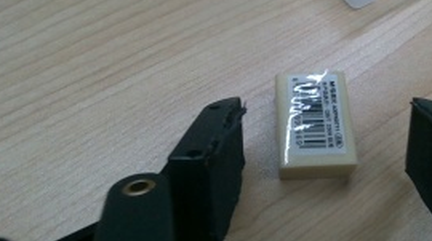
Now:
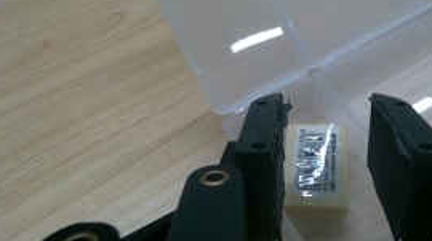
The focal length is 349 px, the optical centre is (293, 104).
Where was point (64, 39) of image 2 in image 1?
out of view
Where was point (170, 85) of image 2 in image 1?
out of view
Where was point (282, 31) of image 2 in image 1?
out of view
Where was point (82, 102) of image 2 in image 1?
out of view
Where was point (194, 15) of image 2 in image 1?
out of view
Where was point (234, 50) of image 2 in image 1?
out of view
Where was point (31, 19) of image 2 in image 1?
out of view
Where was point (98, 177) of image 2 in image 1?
out of view
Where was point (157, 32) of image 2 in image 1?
out of view
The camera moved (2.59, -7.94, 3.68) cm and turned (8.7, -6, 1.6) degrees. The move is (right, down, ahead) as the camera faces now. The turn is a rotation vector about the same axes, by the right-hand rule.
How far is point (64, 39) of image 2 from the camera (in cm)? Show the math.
Match in image 1: out of view, so can't triangulate
Depth by eye ≈ 19.1 cm
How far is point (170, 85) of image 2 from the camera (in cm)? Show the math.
Match in image 1: out of view, so can't triangulate
Depth by eye ≈ 16.7 cm
